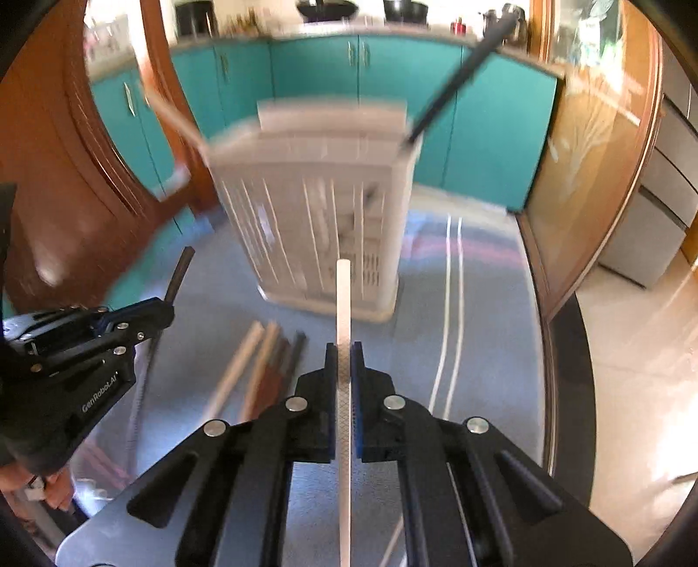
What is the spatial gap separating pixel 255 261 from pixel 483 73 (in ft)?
3.71

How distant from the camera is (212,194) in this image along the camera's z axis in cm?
31.9

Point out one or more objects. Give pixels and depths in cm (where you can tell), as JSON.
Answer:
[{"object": "white chopstick", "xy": [343, 297]}, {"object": "white slotted utensil holder", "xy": [323, 210], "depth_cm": 17.6}, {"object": "blue tablecloth", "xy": [480, 314], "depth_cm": 23.0}, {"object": "dark chopstick", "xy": [179, 273]}, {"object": "black utensil", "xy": [454, 83], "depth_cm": 8.6}]

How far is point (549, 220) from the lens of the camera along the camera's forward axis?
81.7 centimetres

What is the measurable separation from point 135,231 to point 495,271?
1.263ft

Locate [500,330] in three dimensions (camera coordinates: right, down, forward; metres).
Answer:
(0.143, 0.044, 0.216)

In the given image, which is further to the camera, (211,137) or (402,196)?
(211,137)

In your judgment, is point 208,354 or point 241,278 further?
point 241,278

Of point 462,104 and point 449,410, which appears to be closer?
point 449,410

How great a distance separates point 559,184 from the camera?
733 millimetres

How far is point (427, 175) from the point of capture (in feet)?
3.79

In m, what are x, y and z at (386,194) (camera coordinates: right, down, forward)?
(0.025, -0.053, 0.155)

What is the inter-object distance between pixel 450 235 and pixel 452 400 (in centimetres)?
19.0

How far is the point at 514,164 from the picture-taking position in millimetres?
947

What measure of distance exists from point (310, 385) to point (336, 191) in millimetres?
117

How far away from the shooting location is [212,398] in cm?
19.2

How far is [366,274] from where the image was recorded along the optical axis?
0.21 m

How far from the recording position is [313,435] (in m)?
0.07
